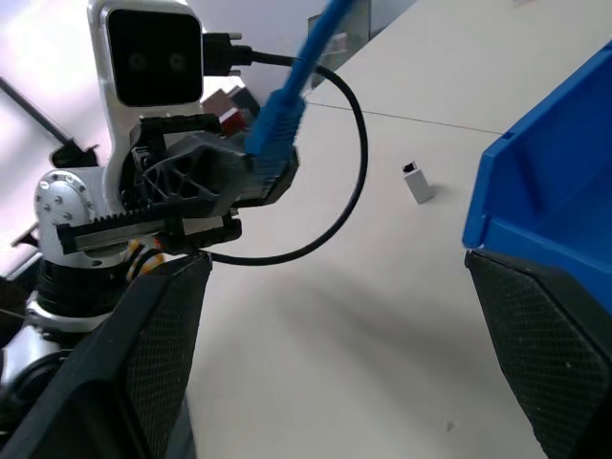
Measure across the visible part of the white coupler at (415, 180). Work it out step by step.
Physical size ≈ 3.8 cm
Edges: (405, 164), (427, 200)
Apparent size = √((427 - 405)² + (200 - 164)²) = 42 px
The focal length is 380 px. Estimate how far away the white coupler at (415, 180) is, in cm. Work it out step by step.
Depth = focal length · physical size / apparent size = 380 · 3.8 / 42 = 34.4 cm
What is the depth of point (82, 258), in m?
0.262
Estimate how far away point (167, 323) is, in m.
0.070
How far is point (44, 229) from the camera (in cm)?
24.9
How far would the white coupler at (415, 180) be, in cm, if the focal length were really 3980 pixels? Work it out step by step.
Depth = focal length · physical size / apparent size = 3980 · 3.8 / 42 = 360.1 cm
